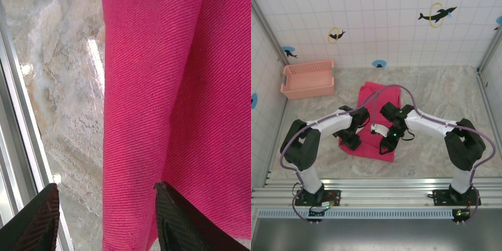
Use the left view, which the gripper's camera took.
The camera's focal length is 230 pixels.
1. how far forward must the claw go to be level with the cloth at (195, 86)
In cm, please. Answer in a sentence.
The remaining forward travel before the fingers are even with the cloth at (195, 86) is 5.9cm.
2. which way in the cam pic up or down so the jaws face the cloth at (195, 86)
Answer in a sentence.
The gripper, to aim squarely at the cloth at (195, 86), must move in the image up.
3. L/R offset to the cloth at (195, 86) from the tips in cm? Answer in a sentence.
The arm's lateral step to align the jaws with the cloth at (195, 86) is 5.2cm to the right.
